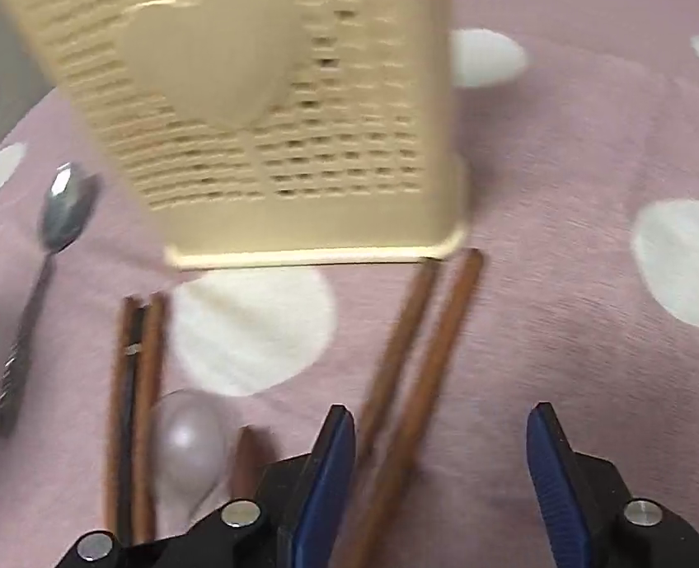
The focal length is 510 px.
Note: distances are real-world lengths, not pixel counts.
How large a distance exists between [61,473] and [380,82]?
188 millimetres

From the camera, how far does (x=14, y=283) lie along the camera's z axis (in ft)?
0.82

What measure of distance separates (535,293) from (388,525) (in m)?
0.10

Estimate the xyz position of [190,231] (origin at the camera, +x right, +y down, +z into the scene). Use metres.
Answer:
(-0.066, -0.022, 0.203)

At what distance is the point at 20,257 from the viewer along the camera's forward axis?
0.861ft

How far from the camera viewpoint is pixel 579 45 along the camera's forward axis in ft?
0.88

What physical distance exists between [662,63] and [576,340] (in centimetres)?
21.0

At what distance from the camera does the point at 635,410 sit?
0.14 m

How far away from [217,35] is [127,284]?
13.9 cm

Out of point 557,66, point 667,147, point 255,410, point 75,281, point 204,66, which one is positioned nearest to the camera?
point 204,66

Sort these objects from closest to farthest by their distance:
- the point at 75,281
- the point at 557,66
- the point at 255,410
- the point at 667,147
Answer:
1. the point at 255,410
2. the point at 667,147
3. the point at 75,281
4. the point at 557,66

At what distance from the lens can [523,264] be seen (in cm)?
18.2

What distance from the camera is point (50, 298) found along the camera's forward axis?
0.766 feet

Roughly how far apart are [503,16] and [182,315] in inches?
11.02

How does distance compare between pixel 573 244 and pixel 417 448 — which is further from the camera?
pixel 573 244

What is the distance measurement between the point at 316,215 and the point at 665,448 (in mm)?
144

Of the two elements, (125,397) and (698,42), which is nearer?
(125,397)

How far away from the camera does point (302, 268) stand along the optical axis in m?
0.20

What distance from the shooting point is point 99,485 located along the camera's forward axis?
167mm

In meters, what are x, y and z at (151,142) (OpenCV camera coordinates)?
(-0.070, -0.048, 0.162)

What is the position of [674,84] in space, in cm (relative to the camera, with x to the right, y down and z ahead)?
(18.2, -11.8, 23.1)

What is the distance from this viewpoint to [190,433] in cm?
17.0
